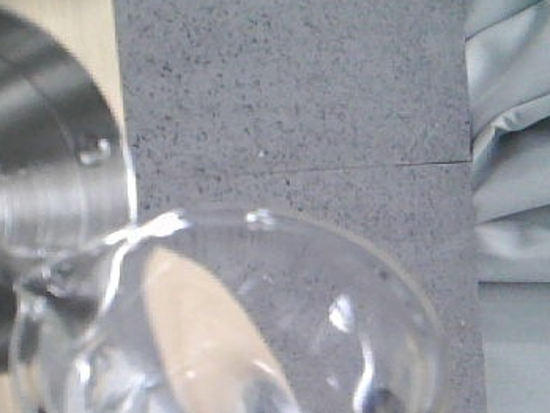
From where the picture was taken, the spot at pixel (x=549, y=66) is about 19.9 in away.
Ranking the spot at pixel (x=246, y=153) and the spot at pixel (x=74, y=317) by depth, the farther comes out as the spot at pixel (x=246, y=153).
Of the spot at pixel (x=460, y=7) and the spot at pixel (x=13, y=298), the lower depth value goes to the spot at pixel (x=13, y=298).
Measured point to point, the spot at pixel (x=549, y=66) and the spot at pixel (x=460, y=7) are 3.0 in apart.
